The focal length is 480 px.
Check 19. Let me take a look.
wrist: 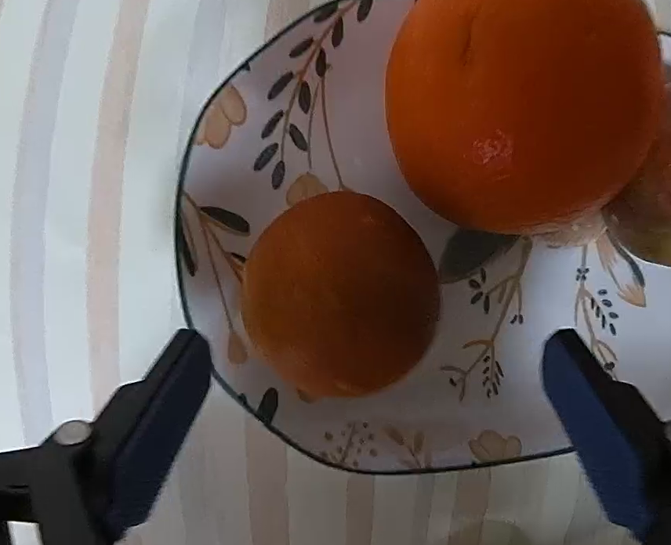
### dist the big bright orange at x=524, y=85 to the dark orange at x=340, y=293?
6.1cm

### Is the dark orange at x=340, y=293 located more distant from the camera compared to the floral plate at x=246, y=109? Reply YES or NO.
NO

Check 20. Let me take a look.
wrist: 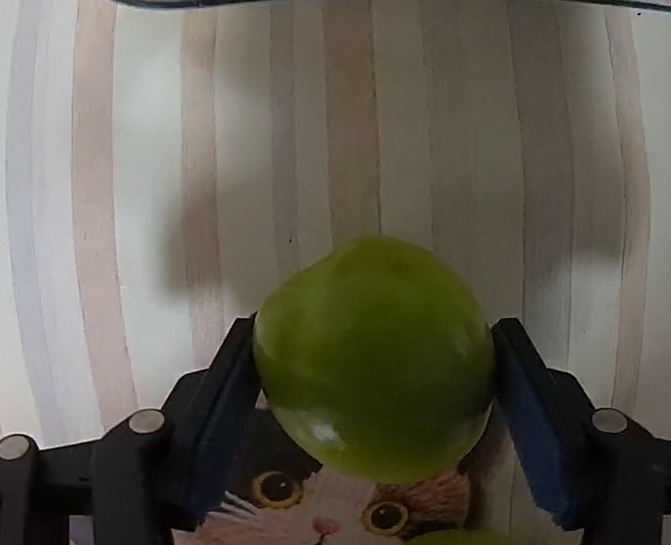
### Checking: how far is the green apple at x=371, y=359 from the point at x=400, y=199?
6.0cm

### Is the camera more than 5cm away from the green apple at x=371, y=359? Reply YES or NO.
YES

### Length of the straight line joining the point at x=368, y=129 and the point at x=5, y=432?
17.7cm

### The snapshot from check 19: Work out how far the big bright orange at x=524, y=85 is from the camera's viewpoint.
8.8cm

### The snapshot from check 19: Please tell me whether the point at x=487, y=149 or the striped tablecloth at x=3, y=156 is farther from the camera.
The striped tablecloth at x=3, y=156

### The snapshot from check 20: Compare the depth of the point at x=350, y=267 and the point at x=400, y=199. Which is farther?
The point at x=400, y=199

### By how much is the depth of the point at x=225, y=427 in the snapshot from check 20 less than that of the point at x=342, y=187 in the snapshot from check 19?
7.3cm

